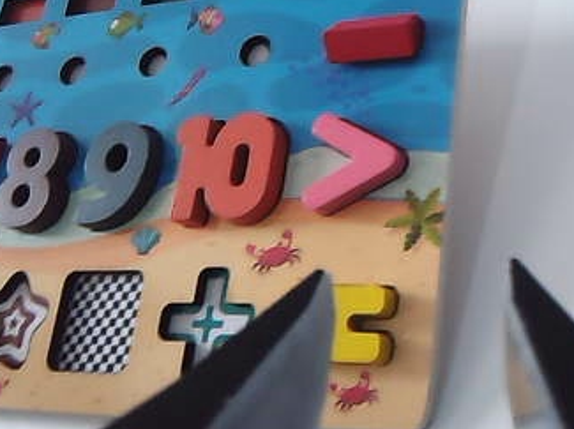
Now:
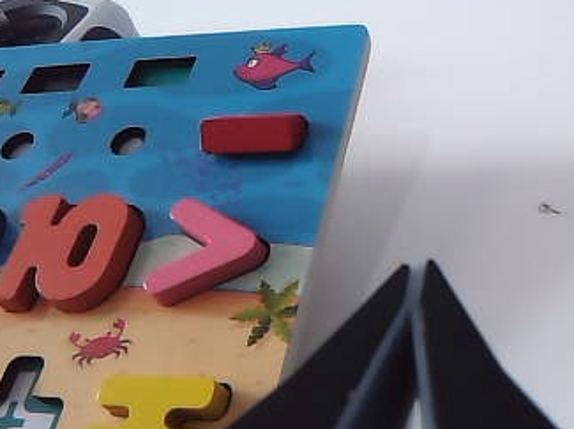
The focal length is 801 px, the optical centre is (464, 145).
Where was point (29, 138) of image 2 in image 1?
[161, 53]
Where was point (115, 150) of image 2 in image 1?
[245, 61]
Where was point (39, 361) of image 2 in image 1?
[224, 270]
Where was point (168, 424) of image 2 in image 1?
[351, 327]
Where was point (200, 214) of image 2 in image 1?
[341, 129]
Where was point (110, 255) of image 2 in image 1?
[267, 172]
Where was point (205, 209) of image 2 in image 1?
[344, 123]
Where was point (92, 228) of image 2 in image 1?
[245, 147]
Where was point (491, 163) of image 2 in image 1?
out of view
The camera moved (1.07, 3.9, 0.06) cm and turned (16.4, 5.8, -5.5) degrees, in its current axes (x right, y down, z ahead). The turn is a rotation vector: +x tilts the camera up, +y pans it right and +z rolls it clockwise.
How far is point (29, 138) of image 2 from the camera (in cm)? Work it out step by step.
Match in image 1: (161, 53)
Lens distortion: small
Without the rotation = (161, 53) rotated by (-16.4, -5.8, 5.5) degrees = (62, 251)
Parallax in y = 251 - 138 = 113 px
Pixels from centre = 251 - 145 = 106 px
Depth = (focal length * move down - pixels from centre * move ahead) / parallax = (801 * 3.9 - 106 * 0.06) / 113 = (3123.9 - 6.36) / 113 = 3117.54 / 113 = 27.6 cm
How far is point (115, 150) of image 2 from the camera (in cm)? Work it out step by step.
Match in image 1: (245, 61)
Lens distortion: small
Without the rotation = (245, 61) rotated by (-16.4, -5.8, 5.5) degrees = (151, 267)
Parallax in y = 267 - 150 = 117 px
Pixels from centre = 267 - 145 = 122 px
Depth = (focal length * move down - pixels from centre * move ahead) / parallax = (801 * 3.9 - 122 * 0.06) / 117 = (3123.9 - 7.32) / 117 = 3116.58 / 117 = 26.6 cm
